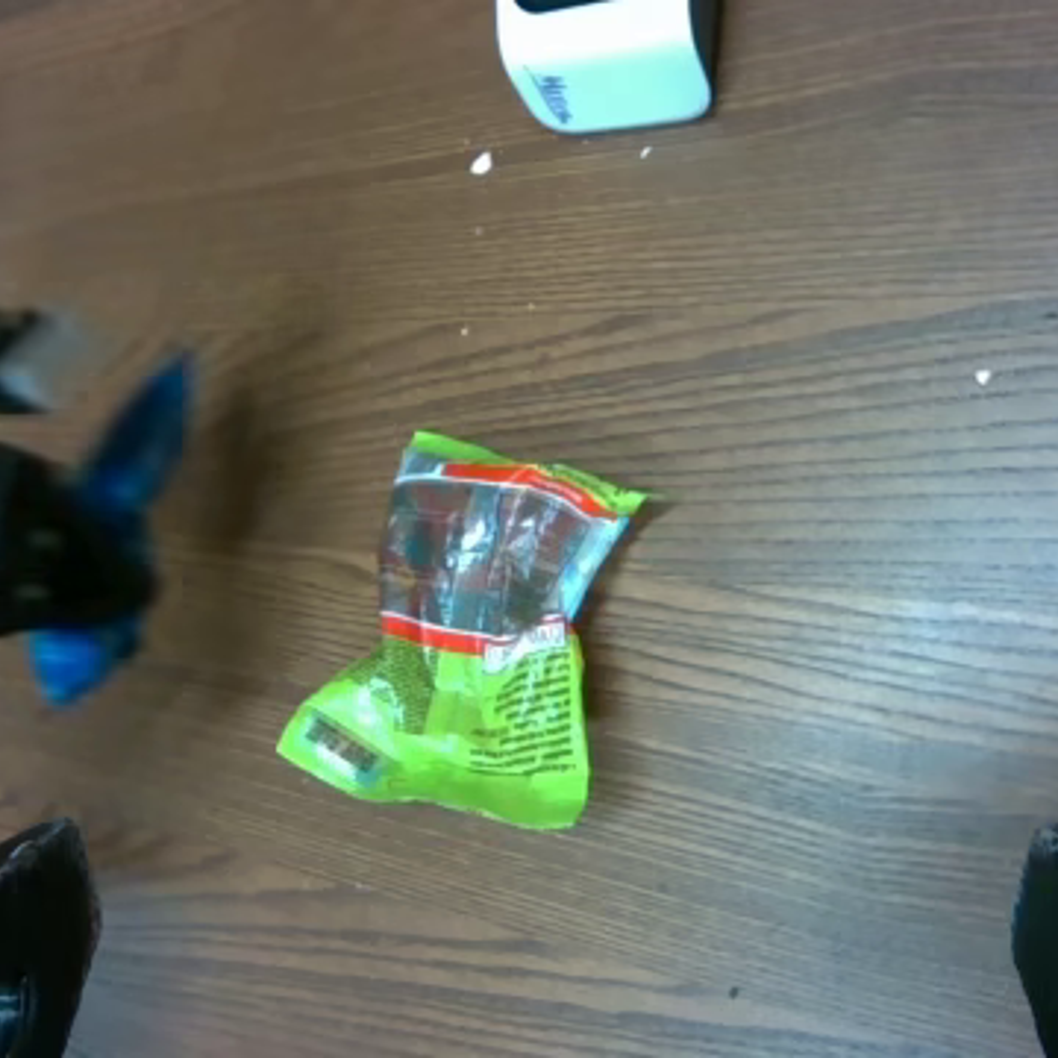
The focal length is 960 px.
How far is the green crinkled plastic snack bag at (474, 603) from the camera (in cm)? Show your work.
Physical span ~ 15.1 cm
Endpoints: (425, 802), (510, 460)
Span in the image = sqrt((510 - 425)**2 + (802 - 460)**2) = 352 px
Distance from the camera = focal length * physical span / span in the image = 960 * 15.1 / 352 = 41.2 cm
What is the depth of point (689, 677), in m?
0.405
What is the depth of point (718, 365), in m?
0.420
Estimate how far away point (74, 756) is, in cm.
56.0
